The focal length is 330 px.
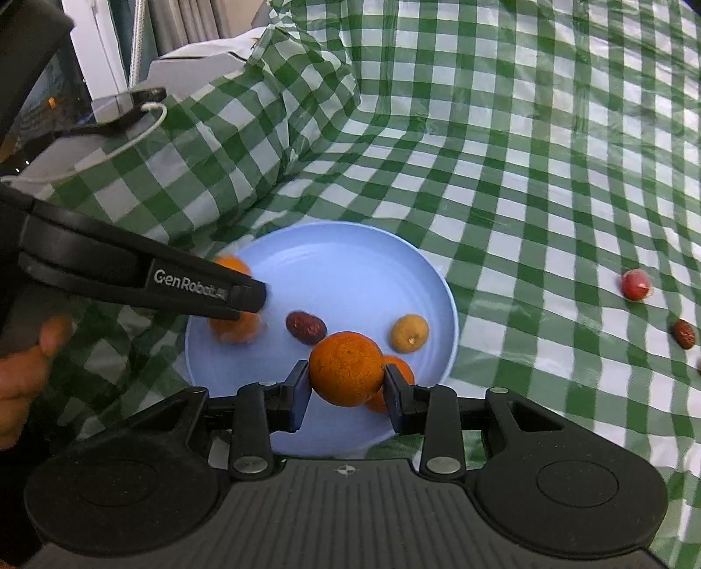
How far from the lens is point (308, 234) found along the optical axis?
289 millimetres

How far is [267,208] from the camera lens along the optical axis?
0.349 metres

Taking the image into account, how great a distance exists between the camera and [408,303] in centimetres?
24.8

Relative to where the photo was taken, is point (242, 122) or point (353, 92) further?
point (353, 92)

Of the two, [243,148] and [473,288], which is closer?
[473,288]

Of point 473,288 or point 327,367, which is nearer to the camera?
point 327,367

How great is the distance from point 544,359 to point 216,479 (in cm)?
23.8

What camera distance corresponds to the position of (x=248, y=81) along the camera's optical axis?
0.313 meters

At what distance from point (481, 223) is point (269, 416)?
0.294 meters

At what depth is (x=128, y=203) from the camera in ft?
0.739

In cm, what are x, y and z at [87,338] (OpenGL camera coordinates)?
(-20.1, -3.7, -19.1)

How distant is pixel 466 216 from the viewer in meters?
0.321

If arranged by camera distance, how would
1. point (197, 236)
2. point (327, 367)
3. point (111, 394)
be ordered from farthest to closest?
point (197, 236) > point (111, 394) > point (327, 367)

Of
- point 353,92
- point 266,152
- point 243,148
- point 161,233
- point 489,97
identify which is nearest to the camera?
point 161,233

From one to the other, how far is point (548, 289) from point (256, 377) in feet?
0.836

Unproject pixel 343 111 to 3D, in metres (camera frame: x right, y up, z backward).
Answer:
(-0.008, 0.278, -0.451)

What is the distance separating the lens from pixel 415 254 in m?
0.260

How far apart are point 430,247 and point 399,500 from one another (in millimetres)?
272

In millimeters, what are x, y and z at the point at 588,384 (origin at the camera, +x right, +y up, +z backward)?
(183, -71, -192)

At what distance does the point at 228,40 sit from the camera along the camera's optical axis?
34.8cm

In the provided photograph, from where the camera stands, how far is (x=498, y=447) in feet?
0.219

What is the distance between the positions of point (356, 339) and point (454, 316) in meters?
0.107

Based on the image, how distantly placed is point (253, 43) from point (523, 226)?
0.426 m
